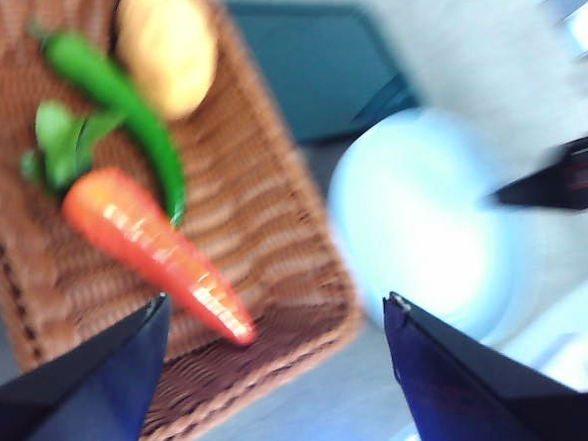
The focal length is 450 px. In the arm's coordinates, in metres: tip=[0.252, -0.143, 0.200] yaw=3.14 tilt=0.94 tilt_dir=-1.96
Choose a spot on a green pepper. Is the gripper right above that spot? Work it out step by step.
Green pepper: pixel (118, 102)
Spot straight below the gripper: (141, 396)
Offset right in the image ≈ -0.046 m
Offset up in the image ≈ 0.173 m
Image right, in the arm's axes = (cos(yaw), sin(yaw)) = (cos(3.14), sin(3.14)) = (-1.000, 0.002)
Image up, in the arm's axes = (-sin(yaw), cos(yaw)) = (-0.002, -1.000)
Move = offset right × image right + offset up × image up = -0.046 × (-1.000, 0.002) + 0.173 × (-0.002, -1.000) = (0.046, -0.173) m
Goal = tip + move = (0.252, -0.143) + (0.046, -0.173) = (0.298, -0.316) m
Length of the move = √(0.046² + (-0.173)²) = 0.179 m
Lined up (within 0.02 m)? 0.179 ≥ 0.02, so no
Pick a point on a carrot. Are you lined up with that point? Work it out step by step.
Carrot: pixel (153, 252)
Spot straight below the gripper: (141, 396)
Offset right in the image ≈ -0.011 m, after correcting for the viewing angle (in raw pixels, the point is right of the landing spot)
Offset up in the image ≈ 0.073 m
Image right, in the arm's axes = (cos(yaw), sin(yaw)) = (cos(3.14), sin(3.14)) = (-1.000, 0.002)
Image up, in the arm's axes = (-sin(yaw), cos(yaw)) = (-0.002, -1.000)
Move = offset right × image right + offset up × image up = -0.011 × (-1.000, 0.002) + 0.073 × (-0.002, -1.000) = (0.011, -0.073) m
Goal = tip + move = (0.252, -0.143) + (0.011, -0.073) = (0.263, -0.216) m
Length of the move = √(0.011² + (-0.073)²) = 0.074 m
Lined up (within 0.02 m)? 0.074 ≥ 0.02, so no
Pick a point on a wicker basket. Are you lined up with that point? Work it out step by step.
Wicker basket: pixel (281, 237)
Spot straight below the gripper: (141, 396)
Offset right in the image ≈ 0.079 m
Offset up in the image ≈ 0.106 m
Image right, in the arm's axes = (cos(yaw), sin(yaw)) = (cos(3.14), sin(3.14)) = (-1.000, 0.002)
Image up, in the arm's axes = (-sin(yaw), cos(yaw)) = (-0.002, -1.000)
Move = offset right × image right + offset up × image up = 0.079 × (-1.000, 0.002) + 0.106 × (-0.002, -1.000) = (-0.079, -0.106) m
Goal = tip + move = (0.252, -0.143) + (-0.079, -0.106) = (0.173, -0.249) m
Length of the move = √((-0.079)² + (-0.106)²) = 0.132 m
Lined up (within 0.02 m)? 0.132 ≥ 0.02, so no
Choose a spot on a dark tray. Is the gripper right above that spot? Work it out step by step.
Dark tray: pixel (316, 73)
Spot straight below the gripper: (141, 396)
Offset right in the image ≈ 0.130 m
Offset up in the image ≈ 0.305 m
Image right, in the arm's axes = (cos(yaw), sin(yaw)) = (cos(3.14), sin(3.14)) = (-1.000, 0.002)
Image up, in the arm's axes = (-sin(yaw), cos(yaw)) = (-0.002, -1.000)
Move = offset right × image right + offset up × image up = 0.130 × (-1.000, 0.002) + 0.305 × (-0.002, -1.000) = (-0.131, -0.305) m
Goal = tip + move = (0.252, -0.143) + (-0.131, -0.305) = (0.121, -0.448) m
Length of the move = √((-0.131)² + (-0.305)²) = 0.332 m
Lined up (within 0.02 m)? 0.332 ≥ 0.02, so no
